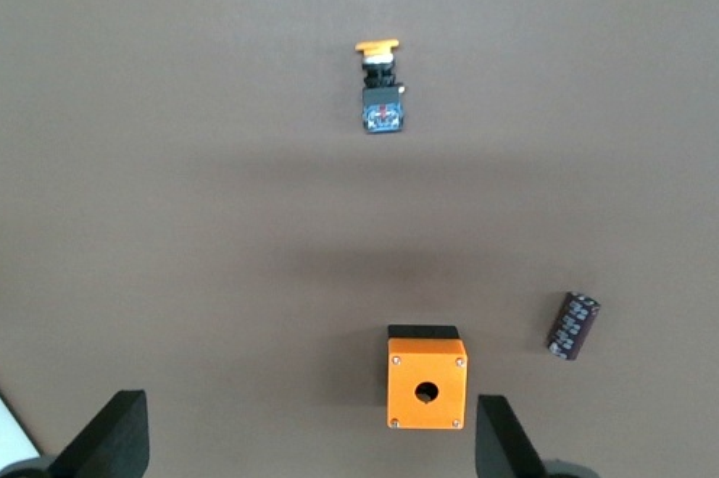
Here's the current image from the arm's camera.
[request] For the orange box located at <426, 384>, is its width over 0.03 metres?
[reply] Yes
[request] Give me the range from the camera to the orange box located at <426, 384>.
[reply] 53.9 centimetres
